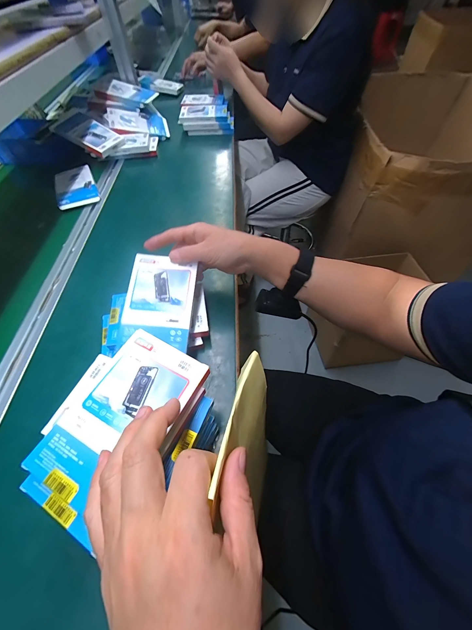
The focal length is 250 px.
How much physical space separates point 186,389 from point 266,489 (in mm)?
395

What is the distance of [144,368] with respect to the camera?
0.23m

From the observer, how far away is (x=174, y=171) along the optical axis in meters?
0.71

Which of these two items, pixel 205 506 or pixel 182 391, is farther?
pixel 182 391

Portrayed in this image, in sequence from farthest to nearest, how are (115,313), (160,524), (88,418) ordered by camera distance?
(115,313) → (88,418) → (160,524)

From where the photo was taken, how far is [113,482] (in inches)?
5.48

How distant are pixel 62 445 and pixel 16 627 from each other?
0.621 ft

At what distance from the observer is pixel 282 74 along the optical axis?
854 millimetres

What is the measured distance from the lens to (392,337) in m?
0.33

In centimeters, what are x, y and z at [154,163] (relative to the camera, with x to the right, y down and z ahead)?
(-22.2, -40.7, 68.4)

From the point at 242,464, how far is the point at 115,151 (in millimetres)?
768

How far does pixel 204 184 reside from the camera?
71.8cm

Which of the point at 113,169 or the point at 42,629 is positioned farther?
the point at 113,169

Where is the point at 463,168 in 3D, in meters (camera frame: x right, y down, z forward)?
(0.683, -0.437, 0.774)

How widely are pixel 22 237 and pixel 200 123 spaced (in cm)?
54.0

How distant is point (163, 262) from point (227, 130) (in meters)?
0.61

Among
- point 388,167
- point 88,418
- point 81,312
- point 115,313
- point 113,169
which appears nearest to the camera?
point 88,418

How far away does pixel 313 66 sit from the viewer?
0.79 meters

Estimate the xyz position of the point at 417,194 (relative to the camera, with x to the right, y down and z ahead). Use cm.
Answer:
(60.3, -39.7, 85.2)

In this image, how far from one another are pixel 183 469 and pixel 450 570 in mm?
192

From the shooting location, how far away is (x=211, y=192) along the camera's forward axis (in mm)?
729

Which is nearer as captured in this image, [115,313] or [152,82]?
[115,313]

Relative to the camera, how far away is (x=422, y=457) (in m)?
0.21
